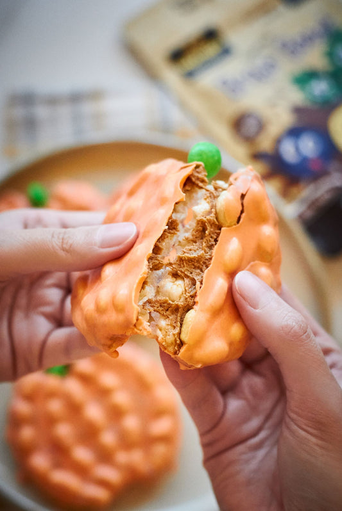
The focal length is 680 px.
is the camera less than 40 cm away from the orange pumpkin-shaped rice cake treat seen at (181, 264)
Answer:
yep
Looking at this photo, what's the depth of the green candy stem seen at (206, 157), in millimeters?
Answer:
roughly 248 mm
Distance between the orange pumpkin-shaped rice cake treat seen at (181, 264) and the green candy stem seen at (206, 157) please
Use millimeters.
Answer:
roughly 42 mm
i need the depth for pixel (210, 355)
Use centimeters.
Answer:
roughly 22.8 cm
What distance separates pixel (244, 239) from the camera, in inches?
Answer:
roughly 9.4 in
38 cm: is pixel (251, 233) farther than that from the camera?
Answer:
nope
